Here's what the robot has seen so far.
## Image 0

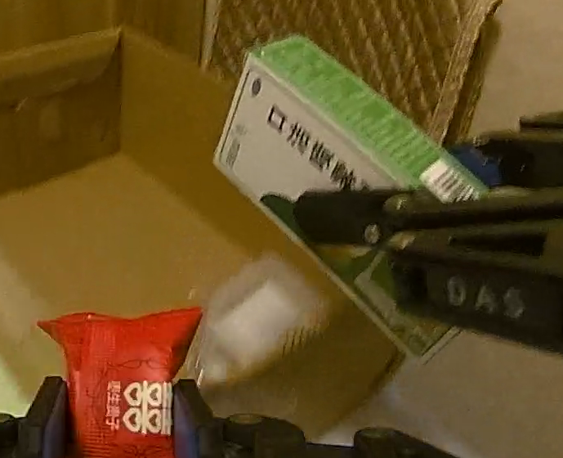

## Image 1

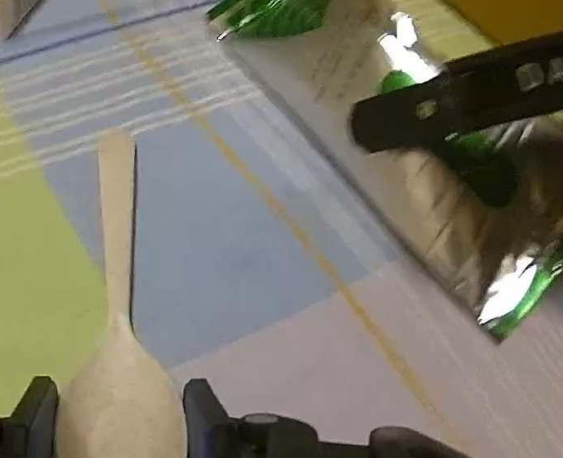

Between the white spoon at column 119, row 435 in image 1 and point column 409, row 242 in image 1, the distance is 13 centimetres.
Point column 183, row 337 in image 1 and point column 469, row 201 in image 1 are 12 centimetres apart.
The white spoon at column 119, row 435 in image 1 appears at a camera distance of 14 centimetres.
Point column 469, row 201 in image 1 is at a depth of 22 centimetres.
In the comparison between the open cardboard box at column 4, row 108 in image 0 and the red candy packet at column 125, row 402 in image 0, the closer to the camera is the red candy packet.
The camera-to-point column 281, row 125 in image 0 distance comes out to 21 centimetres.
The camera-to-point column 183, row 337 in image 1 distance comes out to 19 centimetres.
